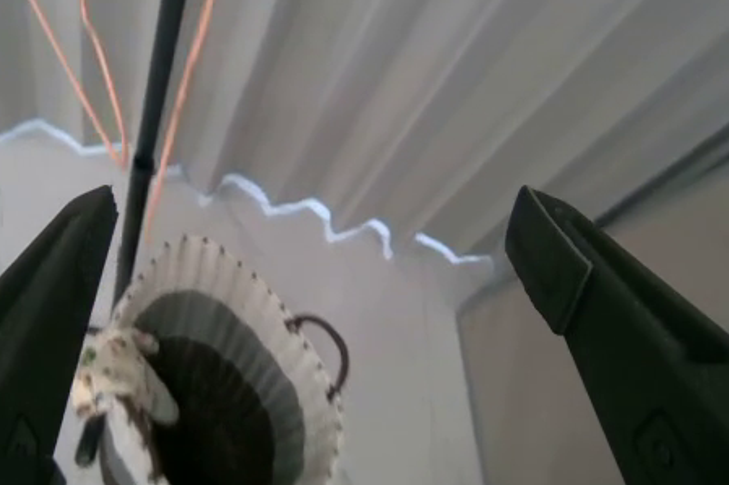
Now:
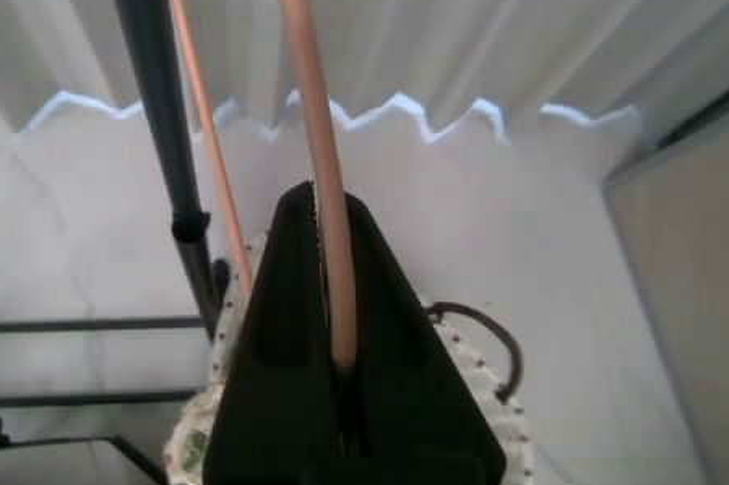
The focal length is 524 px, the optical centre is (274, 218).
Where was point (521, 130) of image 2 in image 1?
[401, 252]
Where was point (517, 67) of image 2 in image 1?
[402, 197]
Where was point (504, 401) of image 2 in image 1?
[330, 398]
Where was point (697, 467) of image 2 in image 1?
out of view
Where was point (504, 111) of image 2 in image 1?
[391, 233]
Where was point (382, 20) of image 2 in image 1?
[308, 130]
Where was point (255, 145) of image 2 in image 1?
[187, 206]
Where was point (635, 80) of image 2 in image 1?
[487, 231]
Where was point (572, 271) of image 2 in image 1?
[420, 370]
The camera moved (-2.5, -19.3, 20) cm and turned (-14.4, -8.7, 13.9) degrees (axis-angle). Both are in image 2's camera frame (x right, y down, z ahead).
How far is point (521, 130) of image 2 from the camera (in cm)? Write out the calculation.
Same point in image 1: (401, 252)
Lens distortion: small
With the camera's turn undone = (401, 252) rotated by (14.4, 8.7, -13.9) degrees = (481, 74)
Disparity in y = 74 − 130 = -56 px
Pixels from centre = 74 − 218 = -144 px
Depth = (focal length × move down − pixels from centre × move ahead) ÷ disparity = (524 × (-19.3) − (-144) × 20) ÷ (-56) = (-10113.2 − (-2880)) ÷ (-56) = -7233.2 ÷ (-56) = 129.2 cm
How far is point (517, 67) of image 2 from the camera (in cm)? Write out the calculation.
Same point in image 1: (402, 197)
Lens distortion: small
With the camera's turn undone = (402, 197) rotated by (14.4, 8.7, -13.9) degrees = (472, 13)
Disparity in y = 13 − 67 = -54 px
Pixels from centre = 13 − 218 = -205 px
Depth = (focal length × move down − pixels from centre × move ahead) ÷ disparity = (524 × (-19.3) − (-205) × 20) ÷ (-54) = (-10113.2 − (-4100)) ÷ (-54) = -6013.2 ÷ (-54) = 111.4 cm
